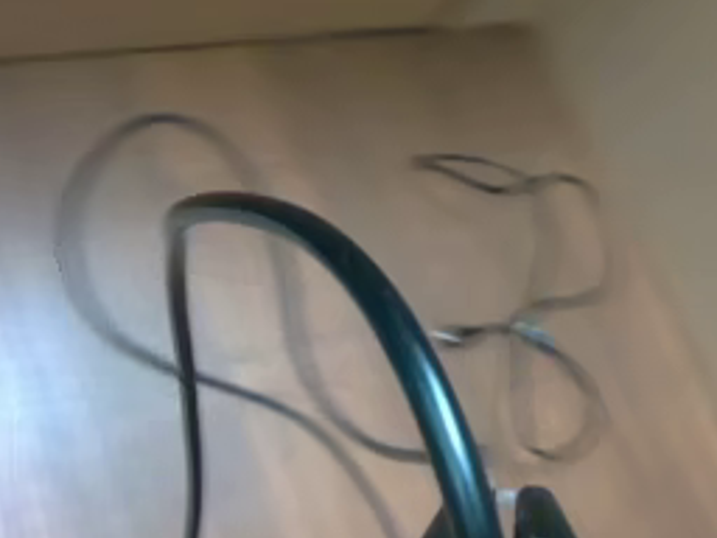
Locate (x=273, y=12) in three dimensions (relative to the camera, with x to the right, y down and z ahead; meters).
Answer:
(-0.059, -0.185, 0.663)

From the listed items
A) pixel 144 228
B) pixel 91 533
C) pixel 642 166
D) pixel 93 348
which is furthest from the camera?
pixel 642 166

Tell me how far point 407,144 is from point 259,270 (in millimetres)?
172

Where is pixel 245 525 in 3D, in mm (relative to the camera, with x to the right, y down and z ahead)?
(-65, 154, 580)

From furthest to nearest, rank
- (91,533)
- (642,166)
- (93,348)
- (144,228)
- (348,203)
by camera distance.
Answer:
(642,166)
(348,203)
(144,228)
(93,348)
(91,533)

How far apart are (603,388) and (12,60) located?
48.9 centimetres

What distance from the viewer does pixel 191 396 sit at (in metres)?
0.599

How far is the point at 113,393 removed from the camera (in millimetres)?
584

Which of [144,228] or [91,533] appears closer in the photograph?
[91,533]

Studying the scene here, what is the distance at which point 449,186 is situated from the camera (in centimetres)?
73.5

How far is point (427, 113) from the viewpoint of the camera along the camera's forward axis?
757mm

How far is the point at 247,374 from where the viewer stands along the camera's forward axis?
0.617m

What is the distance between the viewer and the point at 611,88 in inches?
30.17

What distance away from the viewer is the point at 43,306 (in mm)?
588

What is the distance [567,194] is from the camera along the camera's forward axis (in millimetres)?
779

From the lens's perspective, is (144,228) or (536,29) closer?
(144,228)

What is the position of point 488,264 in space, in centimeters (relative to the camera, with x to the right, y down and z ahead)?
(10.5, -0.4, 72.0)

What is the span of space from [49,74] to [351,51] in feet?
0.758

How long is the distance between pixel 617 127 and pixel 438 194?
18.0cm

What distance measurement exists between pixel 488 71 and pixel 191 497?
0.441 m

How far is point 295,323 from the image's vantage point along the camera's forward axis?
0.642 metres

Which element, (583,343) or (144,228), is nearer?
(144,228)

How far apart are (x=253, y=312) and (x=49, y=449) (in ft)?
0.487
